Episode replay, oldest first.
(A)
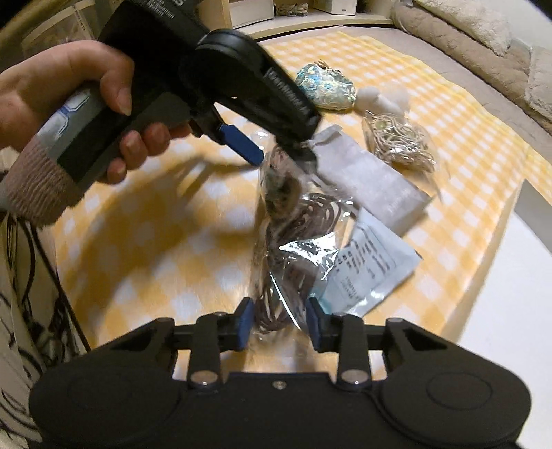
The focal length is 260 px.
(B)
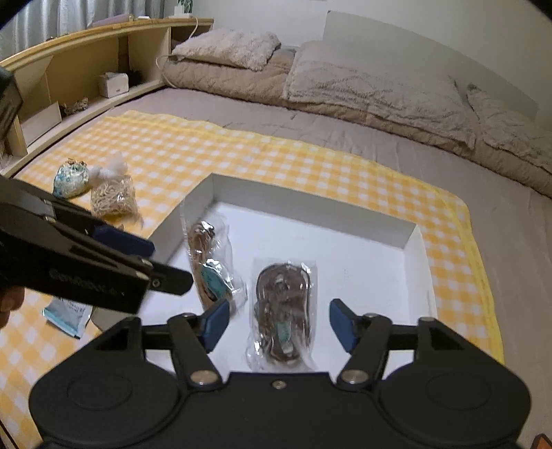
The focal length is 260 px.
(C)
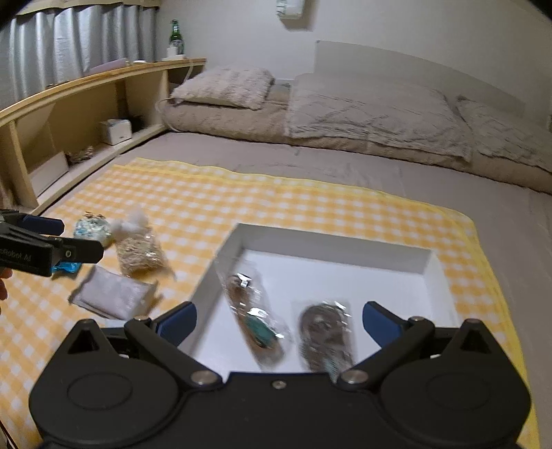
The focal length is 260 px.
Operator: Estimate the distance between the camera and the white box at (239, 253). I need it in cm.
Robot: 41.3
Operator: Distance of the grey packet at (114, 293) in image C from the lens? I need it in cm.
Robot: 30.1
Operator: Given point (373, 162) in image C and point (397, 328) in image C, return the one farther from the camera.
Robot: point (373, 162) in image C
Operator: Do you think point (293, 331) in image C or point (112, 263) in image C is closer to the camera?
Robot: point (293, 331) in image C
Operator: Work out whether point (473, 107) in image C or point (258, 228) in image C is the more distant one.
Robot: point (473, 107) in image C
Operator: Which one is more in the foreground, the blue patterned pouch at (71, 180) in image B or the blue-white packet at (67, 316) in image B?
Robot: blue-white packet
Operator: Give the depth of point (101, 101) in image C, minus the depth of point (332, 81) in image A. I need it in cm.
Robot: 46.9
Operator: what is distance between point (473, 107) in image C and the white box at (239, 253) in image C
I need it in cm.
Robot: 120.0
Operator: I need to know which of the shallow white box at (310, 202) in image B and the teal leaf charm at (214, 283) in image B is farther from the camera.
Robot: shallow white box
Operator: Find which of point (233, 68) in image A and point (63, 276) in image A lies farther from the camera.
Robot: point (63, 276) in image A
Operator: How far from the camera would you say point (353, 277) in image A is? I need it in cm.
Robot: 18.9
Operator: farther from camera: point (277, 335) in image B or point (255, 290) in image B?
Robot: point (255, 290) in image B
